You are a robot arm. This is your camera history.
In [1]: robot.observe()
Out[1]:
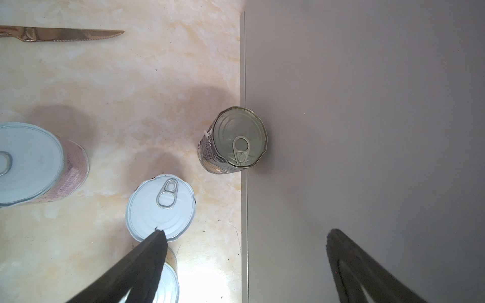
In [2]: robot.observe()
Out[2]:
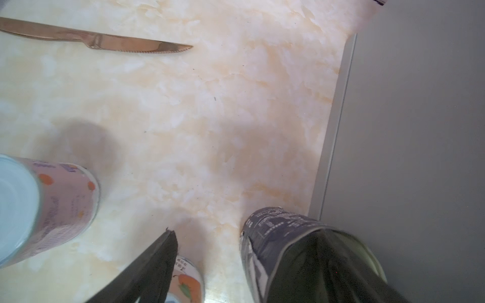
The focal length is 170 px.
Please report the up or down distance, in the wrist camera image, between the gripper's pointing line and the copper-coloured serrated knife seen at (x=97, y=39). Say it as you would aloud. up: ten centimetres
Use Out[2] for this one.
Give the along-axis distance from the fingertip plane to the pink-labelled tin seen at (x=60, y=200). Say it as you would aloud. four centimetres
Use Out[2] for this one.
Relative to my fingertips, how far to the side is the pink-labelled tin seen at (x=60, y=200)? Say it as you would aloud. left: fourteen centimetres
